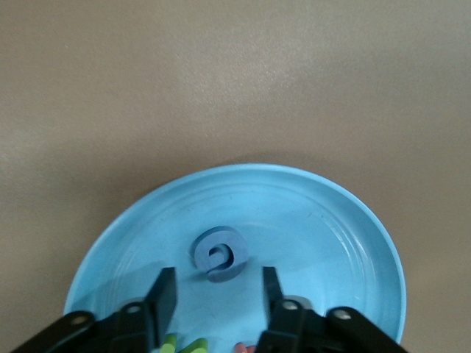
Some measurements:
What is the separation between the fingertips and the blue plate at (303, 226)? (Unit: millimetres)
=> 61
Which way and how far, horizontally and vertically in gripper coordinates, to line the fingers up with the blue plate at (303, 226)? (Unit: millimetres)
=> right: 52, then up: 28
